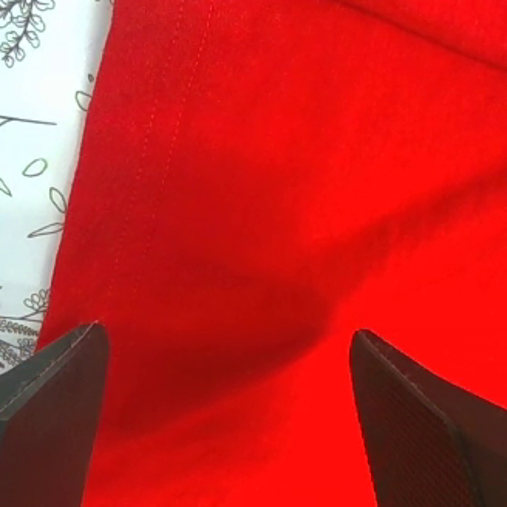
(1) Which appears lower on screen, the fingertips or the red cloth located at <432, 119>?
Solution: the fingertips
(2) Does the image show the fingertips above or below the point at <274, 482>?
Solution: above
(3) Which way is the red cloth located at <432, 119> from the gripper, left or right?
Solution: right
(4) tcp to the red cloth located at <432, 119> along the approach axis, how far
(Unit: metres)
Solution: 0.053 metres
